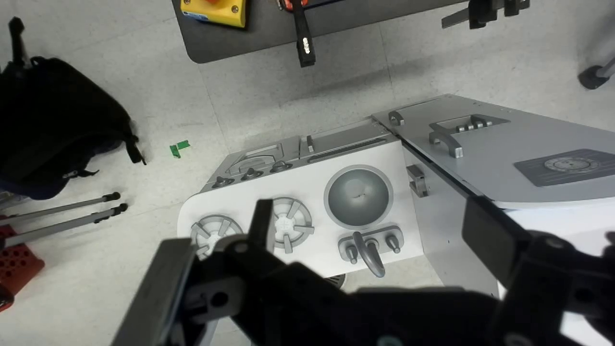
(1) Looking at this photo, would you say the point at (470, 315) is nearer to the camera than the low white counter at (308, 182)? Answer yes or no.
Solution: Yes.
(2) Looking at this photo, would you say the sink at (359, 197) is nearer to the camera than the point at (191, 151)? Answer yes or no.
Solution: Yes.
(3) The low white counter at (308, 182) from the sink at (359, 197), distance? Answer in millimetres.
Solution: 134
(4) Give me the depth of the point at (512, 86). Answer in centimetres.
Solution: 122.2
